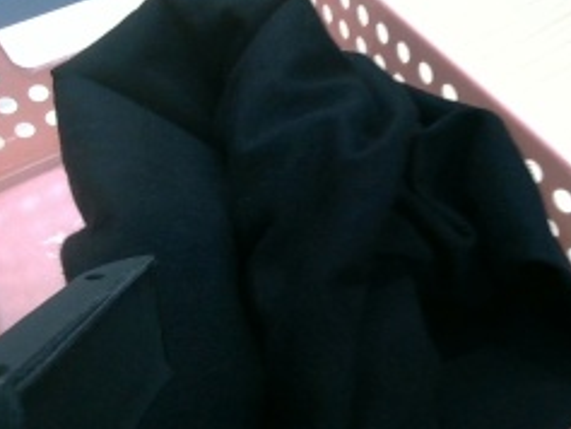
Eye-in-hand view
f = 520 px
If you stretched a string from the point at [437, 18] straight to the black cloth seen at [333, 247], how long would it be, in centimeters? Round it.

25

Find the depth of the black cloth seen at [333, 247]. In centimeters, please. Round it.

14

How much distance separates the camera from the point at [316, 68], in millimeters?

172

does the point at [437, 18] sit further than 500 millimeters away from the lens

no

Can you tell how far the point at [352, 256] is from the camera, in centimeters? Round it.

14

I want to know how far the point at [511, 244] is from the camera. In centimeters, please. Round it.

14

